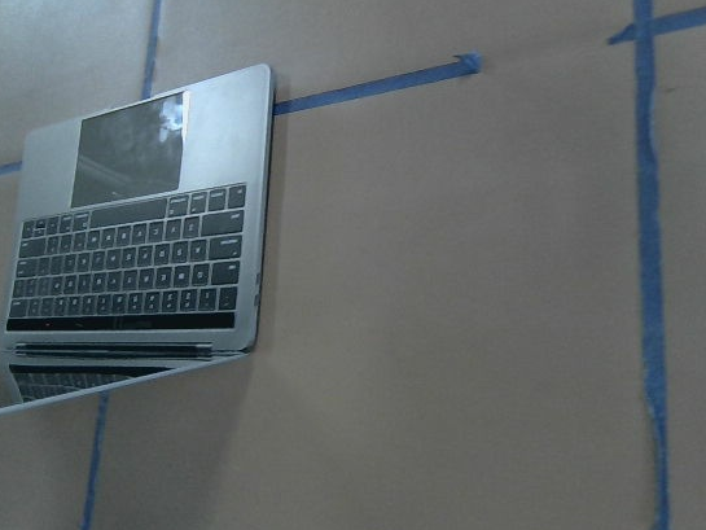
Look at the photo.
Am I right that the spot at (244, 90) is closer to the camera than the spot at (535, 292), or not?
Answer:
nope
